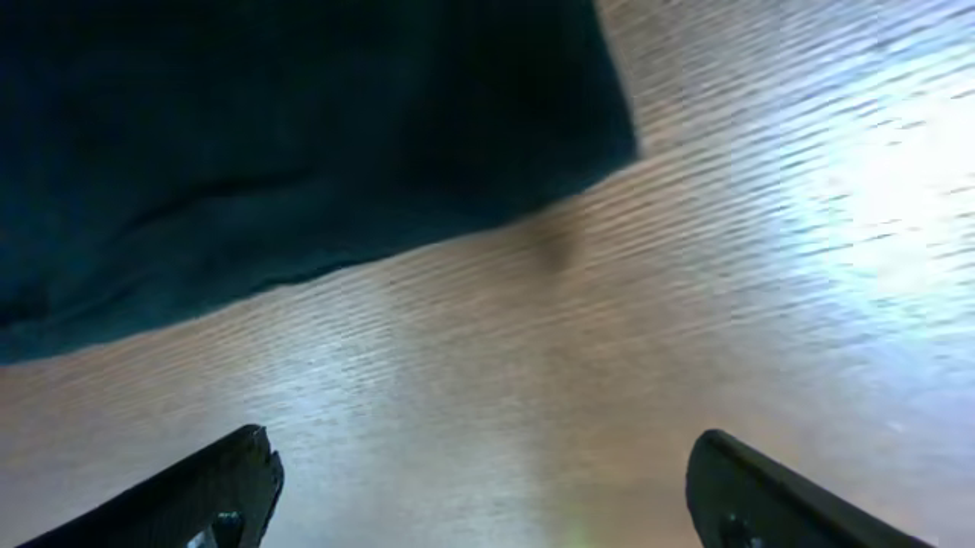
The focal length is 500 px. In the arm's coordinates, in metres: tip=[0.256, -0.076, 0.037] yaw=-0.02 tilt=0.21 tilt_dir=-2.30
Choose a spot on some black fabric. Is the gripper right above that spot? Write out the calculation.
Black fabric: pixel (255, 142)
Spot straight below the gripper: (508, 304)
Gap right in the picture: about -0.061 m
Gap up in the picture: about 0.043 m
Picture right, in the arm's axes = (cos(yaw), sin(yaw)) = (cos(-0.02), sin(-0.02)) = (1.000, -0.020)
Picture up, in the arm's axes = (-sin(yaw), cos(yaw)) = (0.020, 1.000)
Move = gap right * picture right + gap up * picture up = -0.061 * (1.000, -0.020) + 0.043 * (0.020, 1.000) = (-0.060, 0.044) m
Goal = tip + move = (0.256, -0.076) + (-0.060, 0.044) = (0.196, -0.032) m
Length of the move = sqrt((-0.060)^2 + 0.044^2) = 0.074 m
Lined up (within 0.02 m)? 0.074 >= 0.02, so no
